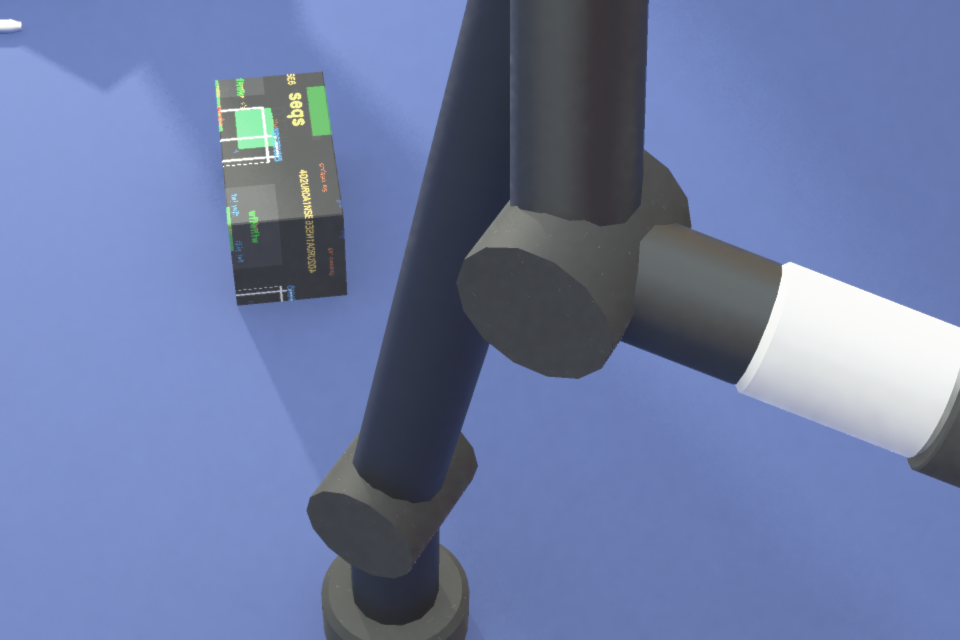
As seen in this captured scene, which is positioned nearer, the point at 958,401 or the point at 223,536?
the point at 958,401

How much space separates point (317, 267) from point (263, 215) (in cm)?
5.5

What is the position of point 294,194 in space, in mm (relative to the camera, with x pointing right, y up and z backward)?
(-114, 77, -1153)

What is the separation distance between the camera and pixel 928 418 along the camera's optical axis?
2.137 ft

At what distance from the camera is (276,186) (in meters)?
1.16

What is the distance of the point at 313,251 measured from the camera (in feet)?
3.82

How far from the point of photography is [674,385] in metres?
1.16

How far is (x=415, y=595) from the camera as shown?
3.217 ft

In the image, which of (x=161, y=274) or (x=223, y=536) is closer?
(x=223, y=536)

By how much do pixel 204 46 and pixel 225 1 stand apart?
0.172ft

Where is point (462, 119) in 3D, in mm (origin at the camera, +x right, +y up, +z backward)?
(-7, 75, -698)

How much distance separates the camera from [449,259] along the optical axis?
0.76 metres

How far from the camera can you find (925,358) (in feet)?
2.14

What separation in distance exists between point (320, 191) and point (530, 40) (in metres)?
0.54

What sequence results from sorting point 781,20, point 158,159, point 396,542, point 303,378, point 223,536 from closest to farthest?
1. point 396,542
2. point 223,536
3. point 303,378
4. point 158,159
5. point 781,20

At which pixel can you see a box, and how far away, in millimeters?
[281,188], 1156 millimeters

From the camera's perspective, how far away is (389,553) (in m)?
0.92

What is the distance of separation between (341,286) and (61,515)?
232 millimetres
